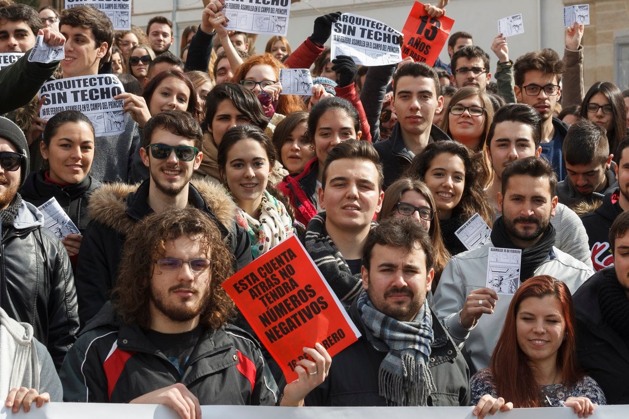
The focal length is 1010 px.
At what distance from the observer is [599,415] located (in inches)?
166

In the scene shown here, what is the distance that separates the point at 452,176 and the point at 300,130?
122cm

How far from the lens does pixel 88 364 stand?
398 centimetres

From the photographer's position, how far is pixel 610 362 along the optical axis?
4.59 meters

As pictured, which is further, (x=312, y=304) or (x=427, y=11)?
(x=427, y=11)

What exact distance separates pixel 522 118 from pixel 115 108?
2.60 m

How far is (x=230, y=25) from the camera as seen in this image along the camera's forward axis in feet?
25.3

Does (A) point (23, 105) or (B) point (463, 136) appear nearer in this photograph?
(A) point (23, 105)

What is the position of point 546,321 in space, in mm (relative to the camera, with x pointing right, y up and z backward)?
(1047, -505, -4573)

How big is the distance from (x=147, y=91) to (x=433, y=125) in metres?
1.99

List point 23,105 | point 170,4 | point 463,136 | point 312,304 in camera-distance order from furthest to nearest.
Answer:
point 170,4
point 463,136
point 23,105
point 312,304

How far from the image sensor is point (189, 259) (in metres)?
4.13

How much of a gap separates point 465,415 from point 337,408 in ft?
1.74

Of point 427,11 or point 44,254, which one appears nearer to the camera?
point 44,254

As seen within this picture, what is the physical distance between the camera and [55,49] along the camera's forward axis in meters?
5.66

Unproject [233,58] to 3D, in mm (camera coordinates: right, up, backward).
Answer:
(-649, 1202, -8025)

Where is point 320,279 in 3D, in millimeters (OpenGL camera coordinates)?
(23, -278, -3998)

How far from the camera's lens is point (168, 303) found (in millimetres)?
4045

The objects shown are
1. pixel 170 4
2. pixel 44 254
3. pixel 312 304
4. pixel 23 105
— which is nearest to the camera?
pixel 312 304

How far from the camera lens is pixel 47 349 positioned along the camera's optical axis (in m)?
4.60

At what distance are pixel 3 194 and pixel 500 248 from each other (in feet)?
7.88

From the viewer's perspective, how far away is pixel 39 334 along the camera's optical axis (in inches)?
182

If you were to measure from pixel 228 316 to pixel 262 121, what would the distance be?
2.35m
